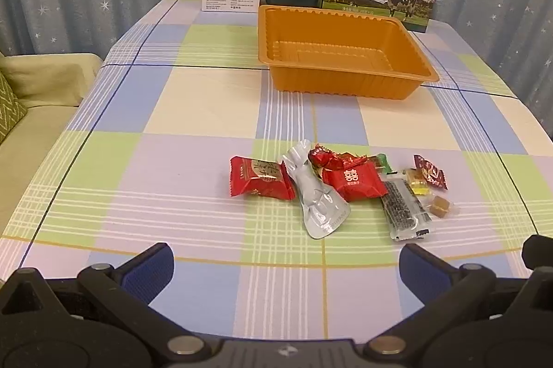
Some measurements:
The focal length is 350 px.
I'm wondering whether the red snack seen at (258, 177) is less wide than 0.6 inches. no
How long is the red snack seen at (258, 177) please in inches? Reply in plain English. I'd guess 2.5 inches.
Estimate the distance that separates the white snack seen at (325, 208) and the red snack seen at (258, 177). [inches] Reply in plain English. Best guess: 2.9 inches.
What's the z-distance of the red snack seen at (258, 177) from the camera in inches? Reply in plain English. Estimated at 13.4 inches.
